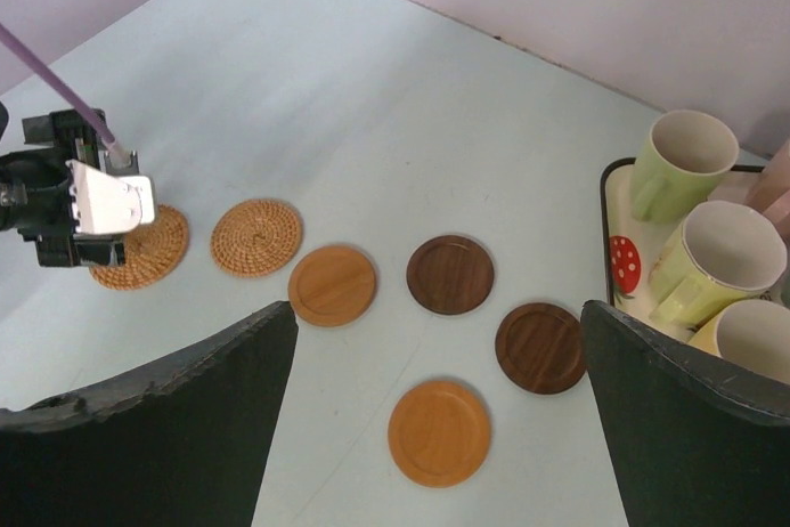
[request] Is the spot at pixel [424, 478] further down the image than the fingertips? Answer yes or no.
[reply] Yes
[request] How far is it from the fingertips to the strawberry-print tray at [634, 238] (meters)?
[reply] 0.432 m
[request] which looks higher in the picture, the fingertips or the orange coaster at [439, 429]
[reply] The fingertips
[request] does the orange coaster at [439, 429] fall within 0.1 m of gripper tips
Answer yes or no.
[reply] No
